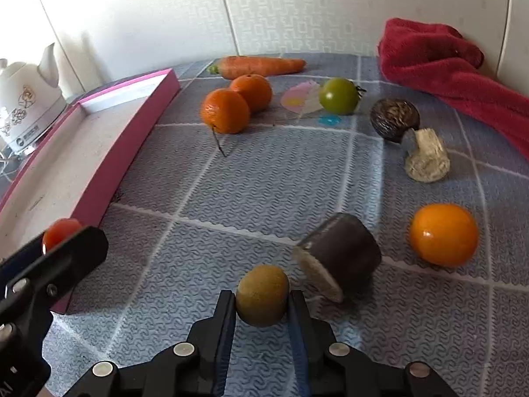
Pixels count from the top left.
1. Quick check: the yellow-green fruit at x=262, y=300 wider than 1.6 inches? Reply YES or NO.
NO
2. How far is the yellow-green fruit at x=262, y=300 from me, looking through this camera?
From where the picture was taken, the yellow-green fruit at x=262, y=300 is about 4.3 inches away.
